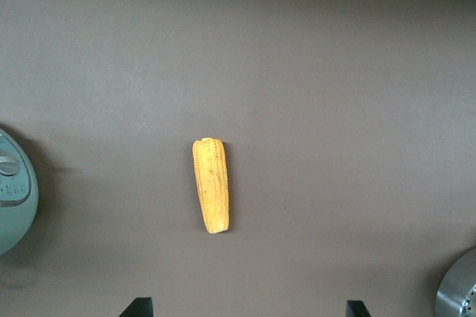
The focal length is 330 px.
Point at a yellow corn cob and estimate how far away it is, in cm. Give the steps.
Pixel: (208, 150)
Endpoints: (207, 137), (217, 232)
Span in the image = sqrt((217 - 207)^2 + (232 - 137)^2) = 96 px
True span: about 15.4 cm
Depth = focal length * true span / span in the image = 330 * 15.4 / 96 = 52.9 cm
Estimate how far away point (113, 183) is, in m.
0.572
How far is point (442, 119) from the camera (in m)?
0.558
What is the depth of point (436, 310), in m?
0.594
